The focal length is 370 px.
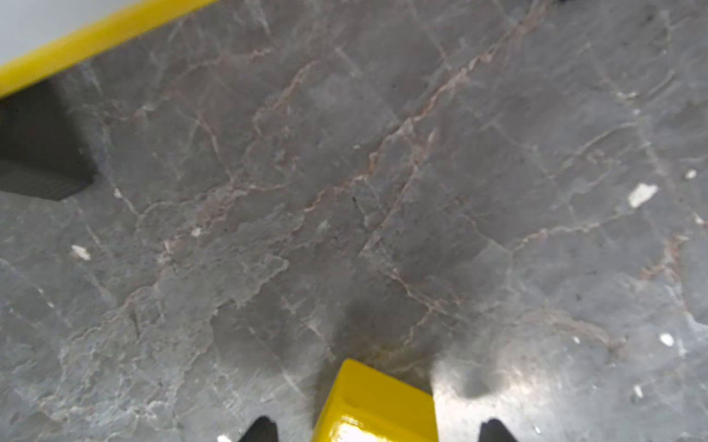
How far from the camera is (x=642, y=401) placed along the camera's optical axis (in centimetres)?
9.6

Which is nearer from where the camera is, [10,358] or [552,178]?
[552,178]

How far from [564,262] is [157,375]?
12.3 centimetres

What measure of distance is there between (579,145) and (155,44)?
108 mm

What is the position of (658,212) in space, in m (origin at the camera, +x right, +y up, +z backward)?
(0.077, 0.002, -0.086)

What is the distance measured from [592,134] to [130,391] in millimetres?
150

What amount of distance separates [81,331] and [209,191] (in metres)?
0.061

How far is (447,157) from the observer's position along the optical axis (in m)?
0.091

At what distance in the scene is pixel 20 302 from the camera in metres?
0.119

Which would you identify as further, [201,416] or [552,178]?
[201,416]

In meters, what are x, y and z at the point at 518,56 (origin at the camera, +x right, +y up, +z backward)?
(0.039, 0.036, -0.084)

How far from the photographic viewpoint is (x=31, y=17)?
2.87 inches

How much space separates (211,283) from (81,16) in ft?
0.210

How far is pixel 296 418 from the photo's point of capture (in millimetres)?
114

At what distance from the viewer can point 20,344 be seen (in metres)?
0.123

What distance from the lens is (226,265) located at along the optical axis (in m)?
0.107

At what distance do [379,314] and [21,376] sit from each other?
11.7cm

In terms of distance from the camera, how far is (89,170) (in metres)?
0.104

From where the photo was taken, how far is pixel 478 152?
0.295 ft

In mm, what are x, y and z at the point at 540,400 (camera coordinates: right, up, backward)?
(54, -48, -101)

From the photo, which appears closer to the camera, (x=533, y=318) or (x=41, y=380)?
(x=533, y=318)
